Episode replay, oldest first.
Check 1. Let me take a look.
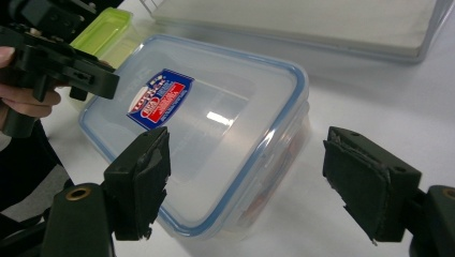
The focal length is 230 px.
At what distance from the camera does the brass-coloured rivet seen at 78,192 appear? 2.7 in
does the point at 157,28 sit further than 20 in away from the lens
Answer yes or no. no
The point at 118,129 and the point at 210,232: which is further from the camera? the point at 118,129
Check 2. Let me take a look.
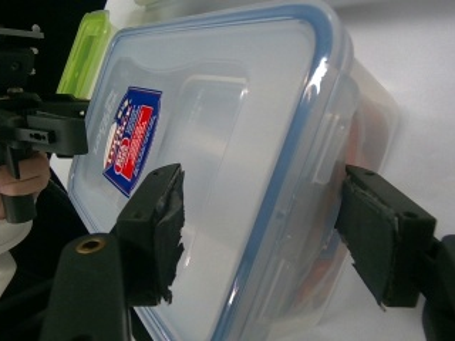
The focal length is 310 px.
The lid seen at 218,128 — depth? 4.2 in
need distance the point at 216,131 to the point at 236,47 1.2 in
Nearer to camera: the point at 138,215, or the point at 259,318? the point at 138,215
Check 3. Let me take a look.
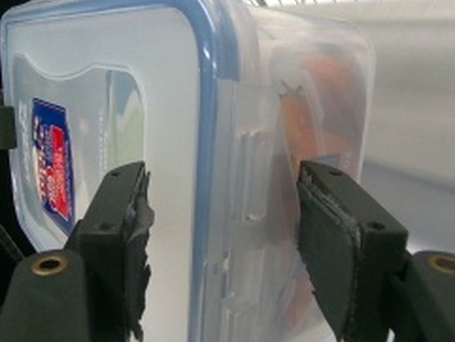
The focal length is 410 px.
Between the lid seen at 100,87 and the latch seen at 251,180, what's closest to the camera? the latch
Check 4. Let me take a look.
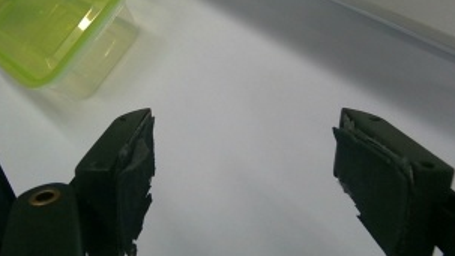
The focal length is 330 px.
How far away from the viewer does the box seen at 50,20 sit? 10.1 in
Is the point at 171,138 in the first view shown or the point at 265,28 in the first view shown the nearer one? the point at 171,138 in the first view shown
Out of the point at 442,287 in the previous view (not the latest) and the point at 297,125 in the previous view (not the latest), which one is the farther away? the point at 297,125 in the previous view (not the latest)
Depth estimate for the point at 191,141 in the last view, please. 9.1 in
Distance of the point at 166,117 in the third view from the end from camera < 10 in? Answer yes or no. yes
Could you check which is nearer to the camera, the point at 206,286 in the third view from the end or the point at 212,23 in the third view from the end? the point at 206,286 in the third view from the end
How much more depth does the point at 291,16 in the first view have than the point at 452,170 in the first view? 4.3 in
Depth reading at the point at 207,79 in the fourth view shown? 9.7 in
